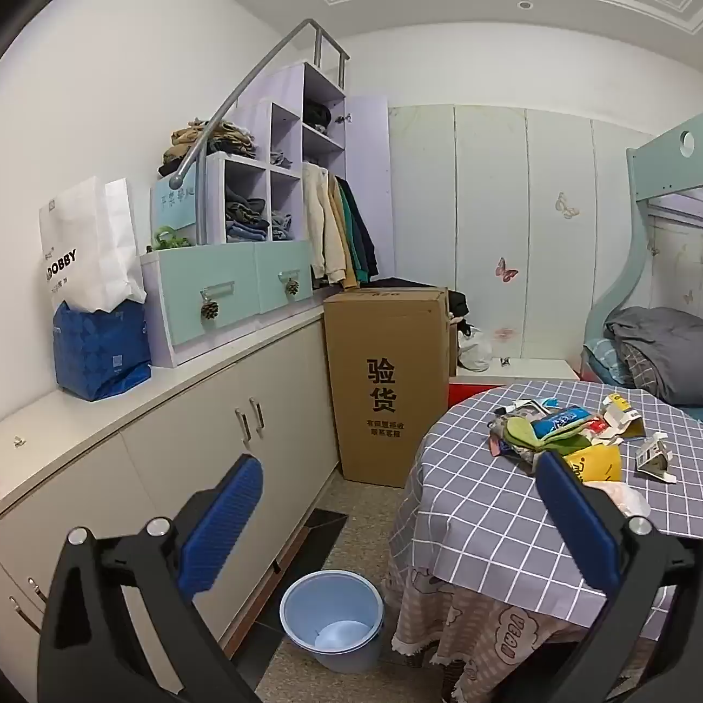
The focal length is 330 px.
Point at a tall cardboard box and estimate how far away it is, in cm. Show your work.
Location: (387, 338)
Endpoints: (331, 388), (447, 388)
Span in pixels = 447 - 331 = 116 px
Physical span ~ 46.0 cm
Depth = focal length * physical span / span in pixels = 330 * 46.0 / 116 = 130.9 cm
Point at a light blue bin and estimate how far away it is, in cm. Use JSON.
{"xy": [330, 611], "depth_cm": 74.5}
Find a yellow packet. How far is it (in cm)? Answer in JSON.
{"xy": [597, 462], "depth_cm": 34.7}
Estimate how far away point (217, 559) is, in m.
0.07
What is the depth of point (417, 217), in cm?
170.9
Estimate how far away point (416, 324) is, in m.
1.17
